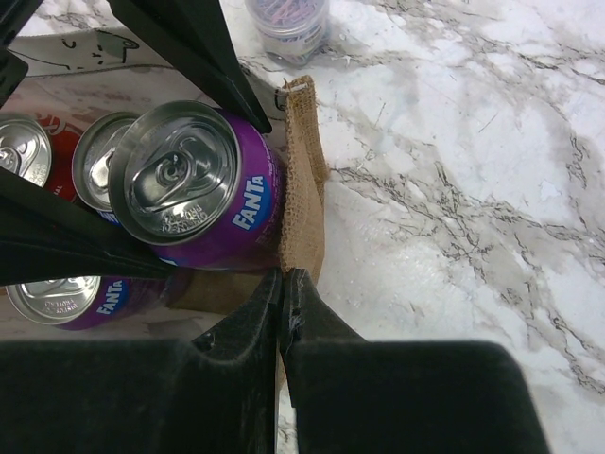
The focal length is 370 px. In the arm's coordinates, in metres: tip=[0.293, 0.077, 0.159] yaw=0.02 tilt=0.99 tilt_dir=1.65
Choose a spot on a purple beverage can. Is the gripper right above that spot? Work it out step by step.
Purple beverage can: pixel (74, 303)
Where the gripper would land: (311, 270)
Offset right in the picture: about -0.115 m
Offset up in the picture: about -0.014 m
Picture right, in the arm's axes = (cos(yaw), sin(yaw)) = (cos(0.02), sin(0.02)) = (1.000, 0.020)
Picture up, in the arm's axes = (-sin(yaw), cos(yaw)) = (-0.020, 1.000)
Move = offset right * picture right + offset up * picture up = -0.115 * (1.000, 0.020) + (-0.014) * (-0.020, 1.000) = (-0.115, -0.016) m
Goal = tip + move = (0.293, 0.077) + (-0.115, -0.016) = (0.178, 0.061) m
Distance to move = sqrt((-0.115)^2 + (-0.016)^2) = 0.116 m
Lined up (within 0.02 m)? 0.116 >= 0.02, so no
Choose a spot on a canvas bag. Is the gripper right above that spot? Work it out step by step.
Canvas bag: pixel (89, 75)
Where the gripper would land: (311, 270)
Offset right in the picture: about -0.100 m
Offset up in the picture: about 0.099 m
Picture right, in the arm's axes = (cos(yaw), sin(yaw)) = (cos(0.02), sin(0.02)) = (1.000, 0.020)
Picture up, in the arm's axes = (-sin(yaw), cos(yaw)) = (-0.020, 1.000)
Move = offset right * picture right + offset up * picture up = -0.100 * (1.000, 0.020) + 0.099 * (-0.020, 1.000) = (-0.102, 0.097) m
Goal = tip + move = (0.293, 0.077) + (-0.102, 0.097) = (0.191, 0.174) m
Distance to move = sqrt((-0.102)^2 + 0.097^2) = 0.141 m
Lined up (within 0.02 m)? 0.141 >= 0.02, so no
